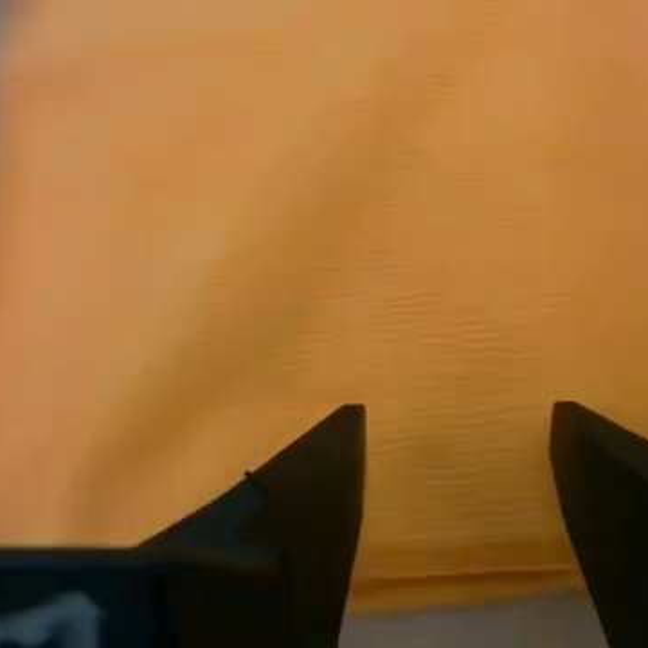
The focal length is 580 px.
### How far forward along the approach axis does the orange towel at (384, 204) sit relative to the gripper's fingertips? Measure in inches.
~2 inches

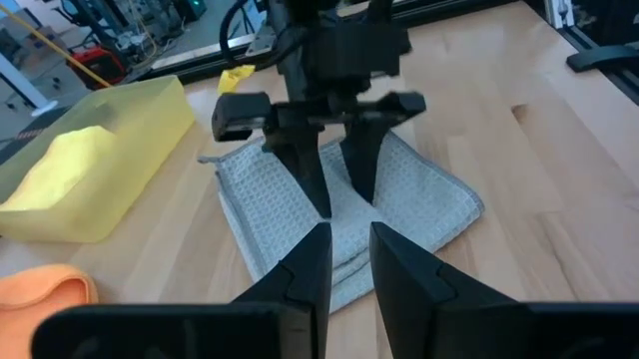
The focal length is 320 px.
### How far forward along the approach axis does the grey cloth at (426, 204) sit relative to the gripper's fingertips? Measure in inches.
~6 inches

